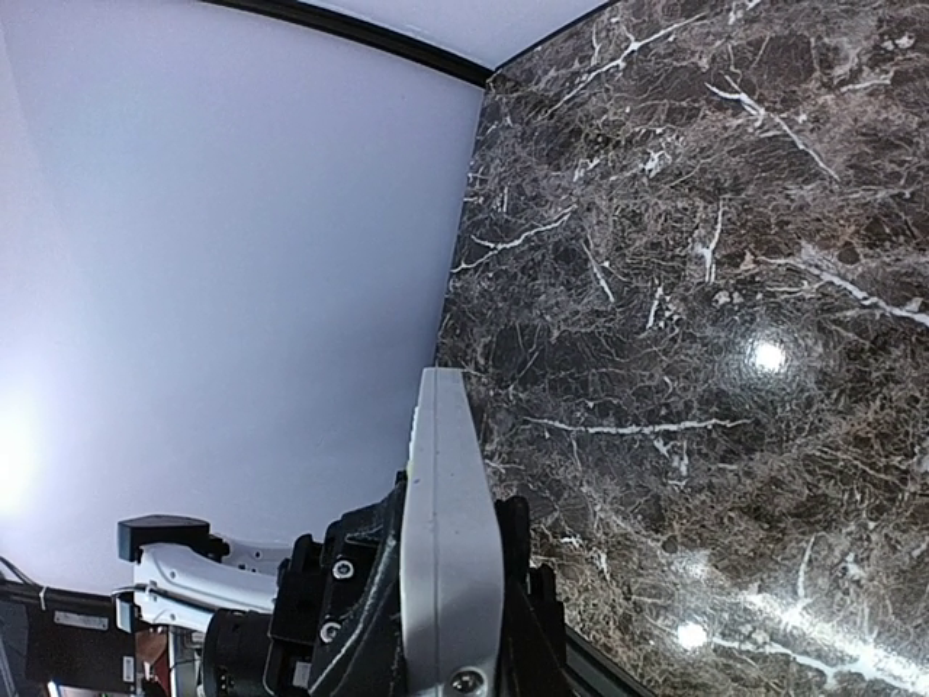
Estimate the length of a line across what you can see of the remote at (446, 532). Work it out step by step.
Actual span ~ 1.5 cm
Endpoints: (401, 532), (500, 532)
Apparent span = 500 - 401 = 99 px
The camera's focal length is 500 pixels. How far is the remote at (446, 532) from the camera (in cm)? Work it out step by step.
Depth = focal length * actual span / apparent span = 500 * 1.5 / 99 = 7.6 cm
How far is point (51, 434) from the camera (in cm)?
57.2
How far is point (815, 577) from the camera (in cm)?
24.2
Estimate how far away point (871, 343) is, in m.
0.237
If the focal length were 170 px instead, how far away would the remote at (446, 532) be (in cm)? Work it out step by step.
Depth = focal length * actual span / apparent span = 170 * 1.5 / 99 = 2.6 cm
